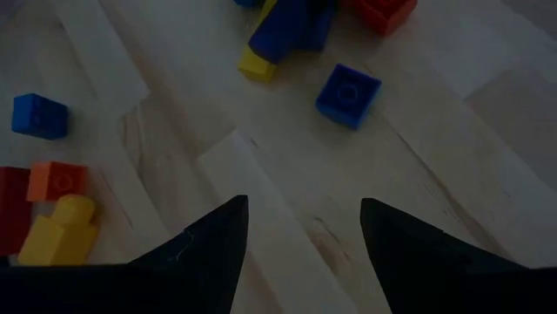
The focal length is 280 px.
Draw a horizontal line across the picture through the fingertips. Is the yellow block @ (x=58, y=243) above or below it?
Below.
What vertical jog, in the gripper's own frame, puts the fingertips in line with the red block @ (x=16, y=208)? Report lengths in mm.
72 millimeters down.
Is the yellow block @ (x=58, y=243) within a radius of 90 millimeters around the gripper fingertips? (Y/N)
N.
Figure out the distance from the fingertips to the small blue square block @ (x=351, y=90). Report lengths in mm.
107 millimeters.
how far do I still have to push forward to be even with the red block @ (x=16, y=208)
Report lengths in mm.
118 millimeters.
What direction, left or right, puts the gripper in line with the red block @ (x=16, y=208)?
Left.
